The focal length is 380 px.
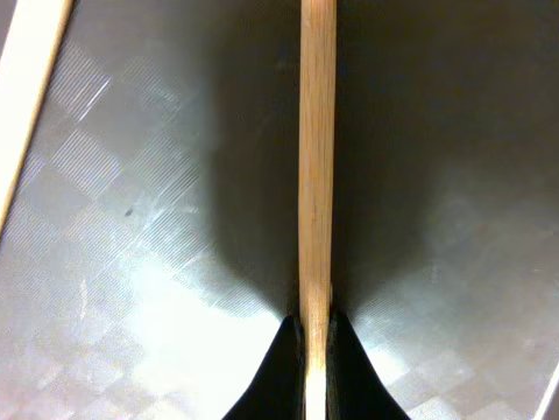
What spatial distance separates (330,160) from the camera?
3.12 inches

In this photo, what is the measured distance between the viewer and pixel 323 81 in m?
0.073

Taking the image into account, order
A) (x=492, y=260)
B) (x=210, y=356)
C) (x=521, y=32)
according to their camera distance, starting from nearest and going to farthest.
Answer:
(x=521, y=32) → (x=492, y=260) → (x=210, y=356)

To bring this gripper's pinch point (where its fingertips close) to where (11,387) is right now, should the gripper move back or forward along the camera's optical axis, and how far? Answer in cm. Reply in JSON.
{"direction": "forward", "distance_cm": 3.0}

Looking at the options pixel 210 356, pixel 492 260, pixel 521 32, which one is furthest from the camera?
pixel 210 356

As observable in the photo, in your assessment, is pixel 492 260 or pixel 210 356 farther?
pixel 210 356

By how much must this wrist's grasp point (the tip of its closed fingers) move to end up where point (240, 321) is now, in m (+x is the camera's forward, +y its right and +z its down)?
(0.005, -0.017, -0.005)

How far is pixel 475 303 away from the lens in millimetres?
90

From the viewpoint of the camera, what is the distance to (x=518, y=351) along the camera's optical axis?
0.094 metres

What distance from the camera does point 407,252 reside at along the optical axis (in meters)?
0.087

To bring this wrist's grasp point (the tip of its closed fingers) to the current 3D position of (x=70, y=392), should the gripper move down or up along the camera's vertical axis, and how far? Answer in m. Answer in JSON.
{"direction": "down", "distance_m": 0.022}

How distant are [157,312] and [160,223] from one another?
1.04 inches

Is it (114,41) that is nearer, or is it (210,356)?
(114,41)

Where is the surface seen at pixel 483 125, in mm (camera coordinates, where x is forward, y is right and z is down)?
(72, 41, -17)

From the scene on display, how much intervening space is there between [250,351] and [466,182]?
6.9 cm

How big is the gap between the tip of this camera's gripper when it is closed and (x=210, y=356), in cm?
2.8

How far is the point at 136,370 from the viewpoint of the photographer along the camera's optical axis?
113 millimetres

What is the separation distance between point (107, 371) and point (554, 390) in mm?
128

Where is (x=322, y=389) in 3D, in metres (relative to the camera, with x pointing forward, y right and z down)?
(0.092, 0.011, 0.044)

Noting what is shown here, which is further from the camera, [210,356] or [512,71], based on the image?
[210,356]

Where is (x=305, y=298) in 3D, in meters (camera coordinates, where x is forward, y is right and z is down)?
(0.091, 0.007, 0.021)

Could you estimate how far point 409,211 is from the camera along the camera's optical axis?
0.082 metres

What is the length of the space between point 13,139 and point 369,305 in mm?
90

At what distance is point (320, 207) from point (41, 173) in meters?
0.064

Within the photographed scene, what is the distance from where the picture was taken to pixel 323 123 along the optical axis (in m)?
0.076

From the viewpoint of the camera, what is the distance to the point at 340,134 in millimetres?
77
